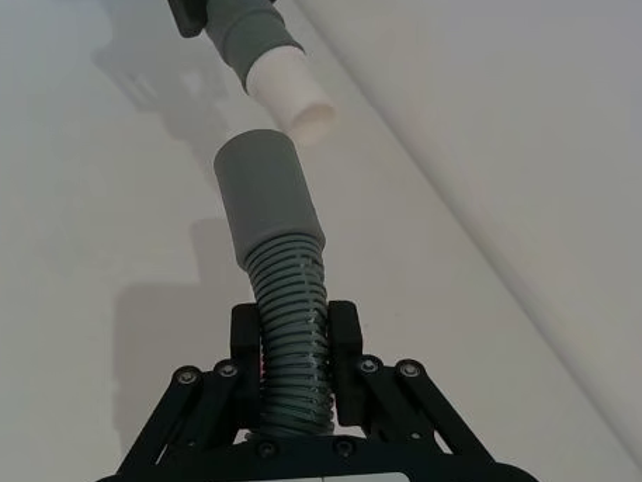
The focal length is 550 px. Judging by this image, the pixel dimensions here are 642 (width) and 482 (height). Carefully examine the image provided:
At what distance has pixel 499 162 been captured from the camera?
0.422m

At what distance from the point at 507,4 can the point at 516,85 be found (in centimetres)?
5.2

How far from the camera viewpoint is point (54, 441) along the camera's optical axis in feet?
0.726

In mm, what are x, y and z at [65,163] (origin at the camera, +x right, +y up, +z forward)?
(-146, 44, 304)

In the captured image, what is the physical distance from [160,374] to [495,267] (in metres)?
0.250

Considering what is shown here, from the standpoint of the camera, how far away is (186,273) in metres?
0.298

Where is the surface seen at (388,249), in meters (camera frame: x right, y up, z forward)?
(0.044, -0.006, 0.371)

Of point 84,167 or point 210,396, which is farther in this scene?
point 84,167

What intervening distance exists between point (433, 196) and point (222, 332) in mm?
205

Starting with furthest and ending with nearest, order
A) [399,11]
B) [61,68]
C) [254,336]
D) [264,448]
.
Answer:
[399,11] > [61,68] > [254,336] > [264,448]

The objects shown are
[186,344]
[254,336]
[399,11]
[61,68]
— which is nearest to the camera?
[254,336]

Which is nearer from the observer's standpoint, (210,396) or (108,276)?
(210,396)

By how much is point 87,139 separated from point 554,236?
318 millimetres

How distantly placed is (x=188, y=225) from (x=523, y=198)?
9.59 inches

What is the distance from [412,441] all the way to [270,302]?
5.5cm

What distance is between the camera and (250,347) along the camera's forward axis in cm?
14.9

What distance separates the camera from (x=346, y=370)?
147mm

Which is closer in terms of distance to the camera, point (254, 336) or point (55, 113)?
point (254, 336)

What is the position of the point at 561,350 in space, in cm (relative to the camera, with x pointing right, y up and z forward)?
(16.1, -7.4, 38.2)

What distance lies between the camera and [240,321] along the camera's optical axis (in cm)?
15.6

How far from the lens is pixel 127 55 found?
37.3 centimetres

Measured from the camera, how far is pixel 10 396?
0.225 m

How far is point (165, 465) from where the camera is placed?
11.3 cm
